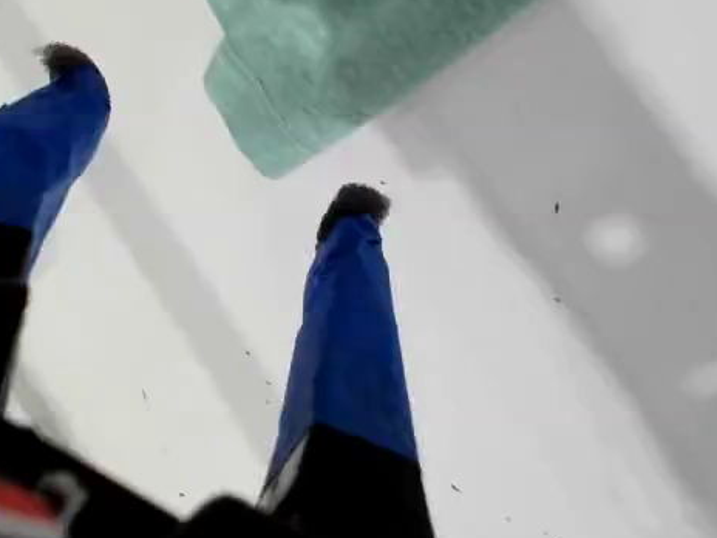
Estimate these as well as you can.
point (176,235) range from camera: 11 inches
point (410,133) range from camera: 8 inches
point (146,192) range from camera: 11 inches
